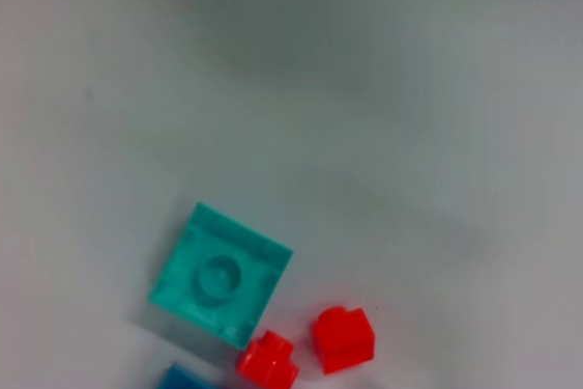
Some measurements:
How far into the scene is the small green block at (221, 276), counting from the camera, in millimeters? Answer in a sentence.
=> Relative to the camera, the small green block at (221, 276) sits at a depth of 188 millimeters.
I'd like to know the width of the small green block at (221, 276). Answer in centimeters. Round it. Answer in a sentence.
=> A grasp on the small green block at (221, 276) requires a jaw opening of about 3 centimeters.
